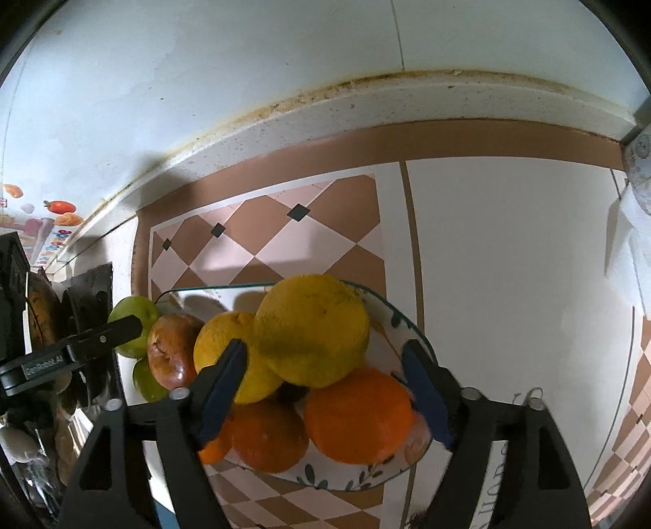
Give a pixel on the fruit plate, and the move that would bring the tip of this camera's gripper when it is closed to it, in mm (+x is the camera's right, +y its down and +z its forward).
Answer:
(411, 326), offset (47, -9, 2)

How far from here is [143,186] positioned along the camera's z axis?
217 millimetres

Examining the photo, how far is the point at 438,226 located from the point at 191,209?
0.233 metres

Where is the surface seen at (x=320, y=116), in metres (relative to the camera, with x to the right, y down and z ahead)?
(-0.002, -0.118, 0.158)

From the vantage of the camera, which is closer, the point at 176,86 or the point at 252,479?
the point at 176,86

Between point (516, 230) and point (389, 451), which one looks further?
point (516, 230)

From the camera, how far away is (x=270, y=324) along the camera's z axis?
114 millimetres

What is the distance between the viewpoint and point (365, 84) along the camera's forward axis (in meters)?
0.132

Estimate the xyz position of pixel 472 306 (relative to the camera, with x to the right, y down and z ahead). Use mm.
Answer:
(99, 20, 146)

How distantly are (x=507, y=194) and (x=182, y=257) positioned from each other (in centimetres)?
29.8

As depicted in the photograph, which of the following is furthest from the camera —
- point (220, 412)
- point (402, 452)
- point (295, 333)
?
point (402, 452)

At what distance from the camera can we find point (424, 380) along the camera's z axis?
0.085 metres

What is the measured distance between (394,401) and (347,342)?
43 millimetres

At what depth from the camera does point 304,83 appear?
0.444 feet

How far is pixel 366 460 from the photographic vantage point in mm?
110

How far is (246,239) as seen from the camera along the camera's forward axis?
8.10 inches

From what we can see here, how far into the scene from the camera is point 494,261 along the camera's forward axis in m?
0.142

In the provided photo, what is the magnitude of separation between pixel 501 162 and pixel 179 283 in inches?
12.32
